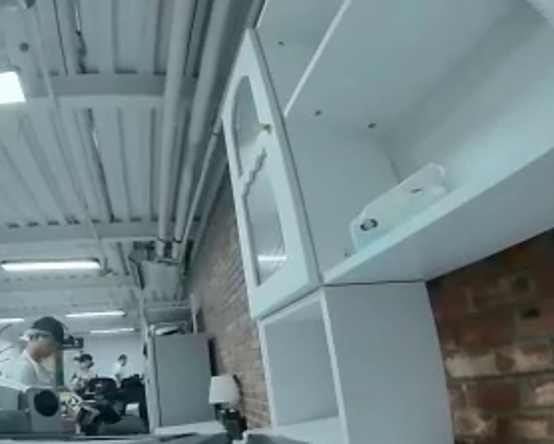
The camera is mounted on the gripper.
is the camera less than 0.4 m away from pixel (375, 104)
Nope.
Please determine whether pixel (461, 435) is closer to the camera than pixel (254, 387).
Yep.
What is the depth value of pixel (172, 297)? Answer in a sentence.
From where the picture was taken, pixel (172, 297) is about 3.64 m away.
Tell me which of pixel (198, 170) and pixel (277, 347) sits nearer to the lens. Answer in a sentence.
Looking at pixel (198, 170) and pixel (277, 347), what sits nearer the lens is pixel (277, 347).
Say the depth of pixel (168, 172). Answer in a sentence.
Pixel (168, 172) has a depth from the camera of 2.21 m.
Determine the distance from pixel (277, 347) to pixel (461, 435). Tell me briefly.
Straight-line distance, pixel (277, 347) to pixel (461, 435): 0.43 m.
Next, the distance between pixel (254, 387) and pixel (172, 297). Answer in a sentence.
The vector from pixel (254, 387) to pixel (172, 297) has a length of 2.41 m.
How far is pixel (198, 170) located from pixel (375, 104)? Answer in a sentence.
Pixel (375, 104) lies at a distance from pixel (198, 170) of about 1.86 m.
